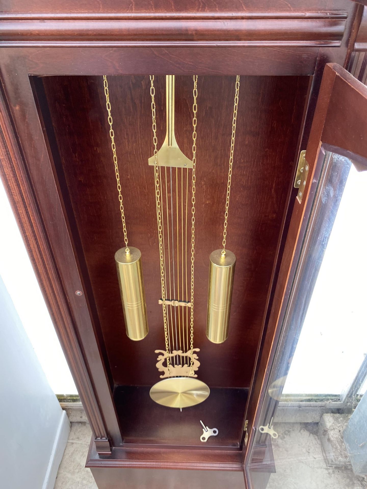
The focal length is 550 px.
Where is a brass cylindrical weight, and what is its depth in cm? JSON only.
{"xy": [132, 292], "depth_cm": 119.2}
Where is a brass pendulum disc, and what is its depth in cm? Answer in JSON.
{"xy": [179, 392], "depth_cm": 151.4}
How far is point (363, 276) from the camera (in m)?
0.913
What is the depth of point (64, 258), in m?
1.109
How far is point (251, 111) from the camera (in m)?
1.082
